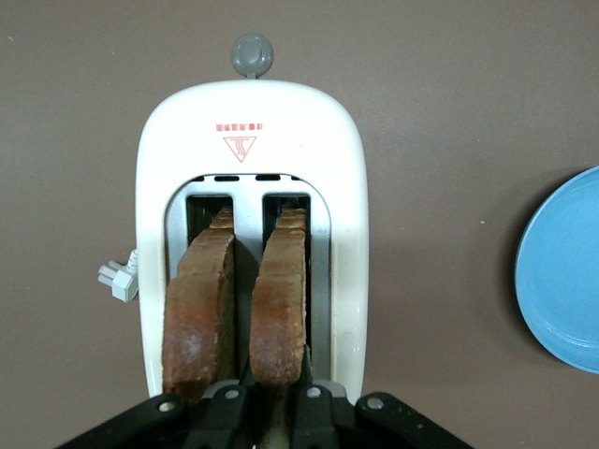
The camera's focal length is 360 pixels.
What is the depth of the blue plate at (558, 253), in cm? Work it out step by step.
True size ≈ 15.6 cm
Edge pixels: (557, 190), (557, 356)
Apparent size = 356 − 190 = 166 px
Distance from the camera = focal length × true size ÷ apparent size = 360 × 15.6 ÷ 166 = 33.8 cm
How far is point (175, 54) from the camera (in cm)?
34.0
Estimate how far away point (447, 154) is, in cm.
34.1
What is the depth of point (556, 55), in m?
0.327
